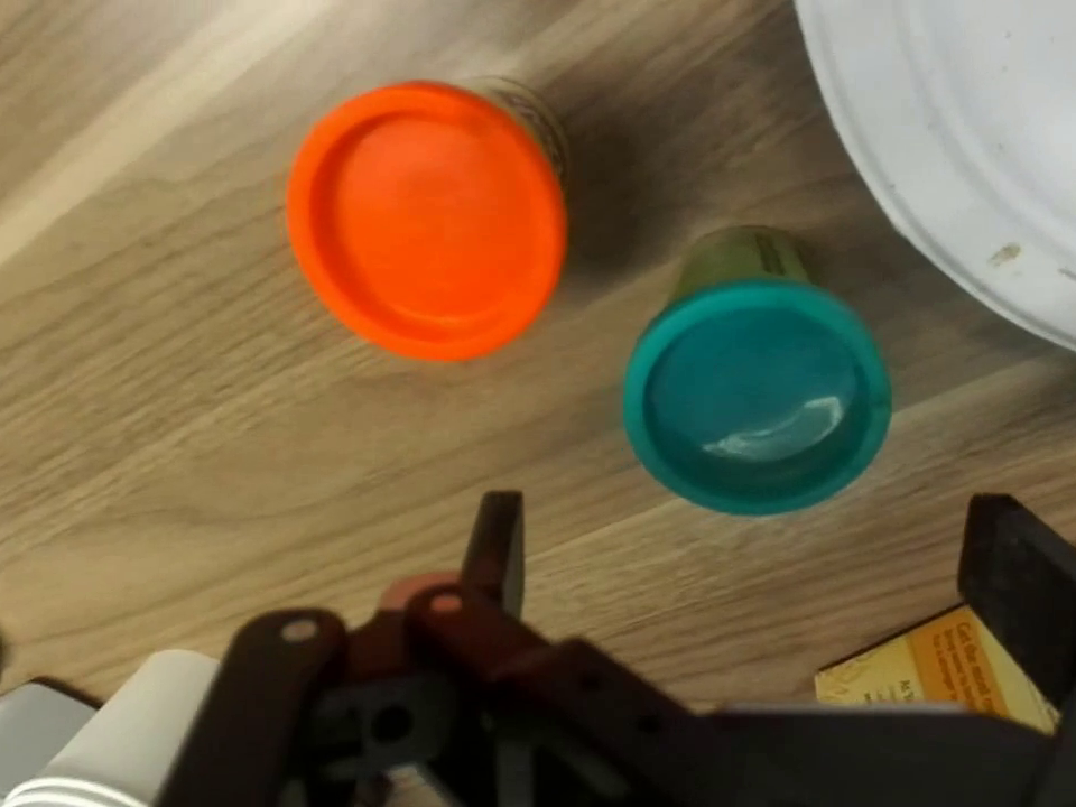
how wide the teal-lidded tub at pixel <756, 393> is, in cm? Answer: ~5 cm
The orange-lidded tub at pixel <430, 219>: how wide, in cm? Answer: ~5 cm
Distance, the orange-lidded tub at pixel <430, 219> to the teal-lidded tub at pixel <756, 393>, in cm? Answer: ~7 cm
